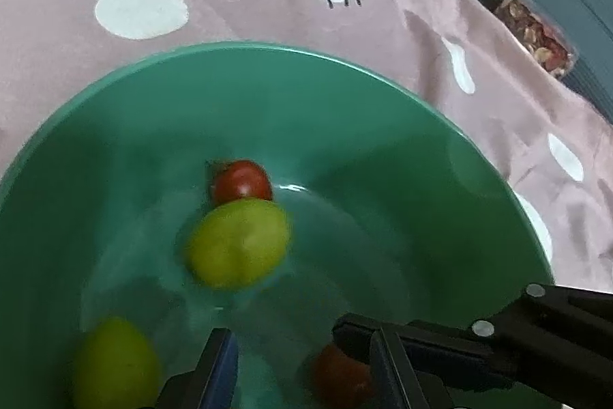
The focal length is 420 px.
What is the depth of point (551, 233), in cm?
33.0
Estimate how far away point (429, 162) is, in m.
0.189
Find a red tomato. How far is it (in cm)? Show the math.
Location: (243, 181)
Edges: (212, 184), (269, 178)
Size in pixels = sqrt((269 - 212)**2 + (184 - 178)**2) = 57 px
Physical size ~ 2.7 cm
Distance from the camera = focal length * physical size / size in pixels = 420 * 2.7 / 57 = 19.9 cm
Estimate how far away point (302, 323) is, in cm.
19.2
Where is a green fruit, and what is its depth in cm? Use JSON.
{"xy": [239, 241], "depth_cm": 16.8}
